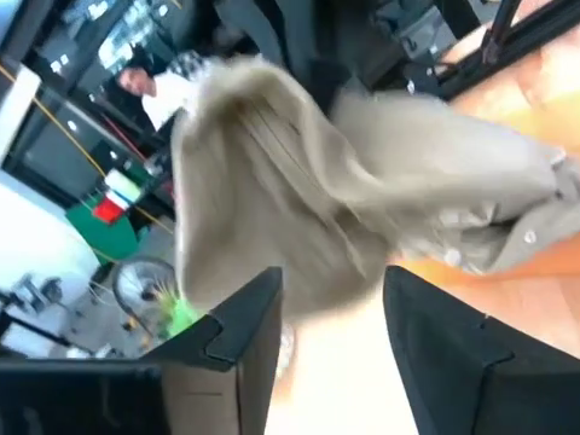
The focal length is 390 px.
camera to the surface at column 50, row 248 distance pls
About 452.1 cm.
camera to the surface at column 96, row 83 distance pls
About 337.2 cm.
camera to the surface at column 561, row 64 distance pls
About 53.7 cm.
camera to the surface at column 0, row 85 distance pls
About 339.3 cm.
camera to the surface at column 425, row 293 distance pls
About 8.9 cm.
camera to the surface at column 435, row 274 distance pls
About 46.3 cm.
